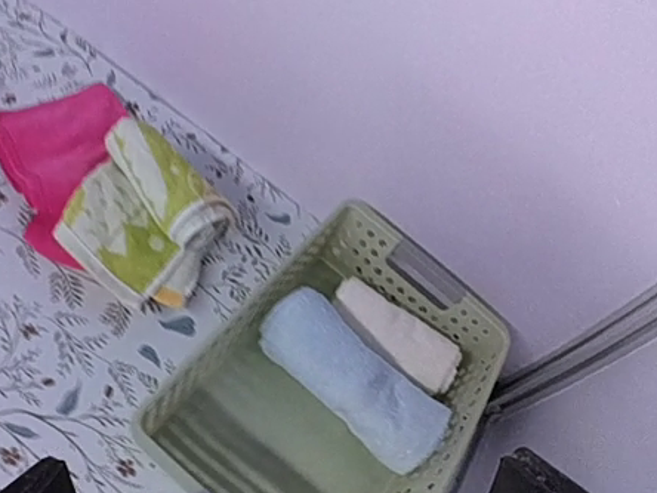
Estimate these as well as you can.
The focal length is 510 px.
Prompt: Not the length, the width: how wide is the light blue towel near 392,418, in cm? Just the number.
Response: 5.8

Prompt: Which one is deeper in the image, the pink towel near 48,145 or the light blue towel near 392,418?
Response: pink towel

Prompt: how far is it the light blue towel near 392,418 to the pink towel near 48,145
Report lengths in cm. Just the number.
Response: 40.6

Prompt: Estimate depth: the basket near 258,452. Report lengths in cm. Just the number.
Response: 38.4

